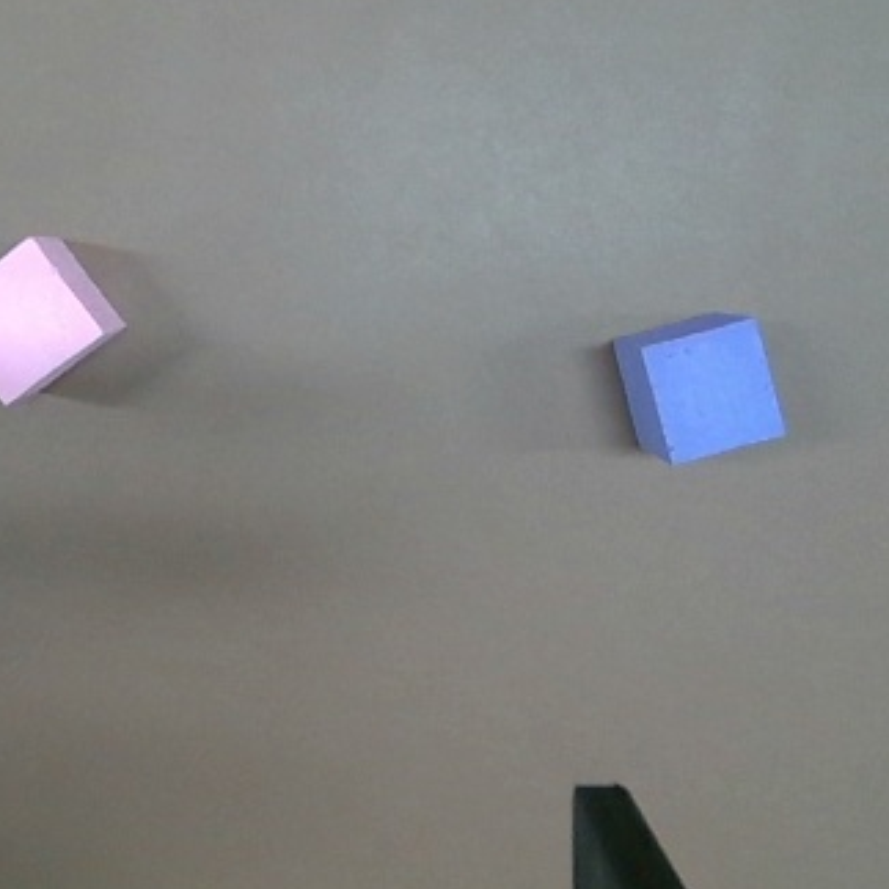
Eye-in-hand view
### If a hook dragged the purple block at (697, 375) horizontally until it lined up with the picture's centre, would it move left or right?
left

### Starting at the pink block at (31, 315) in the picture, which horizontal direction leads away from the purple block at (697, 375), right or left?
left

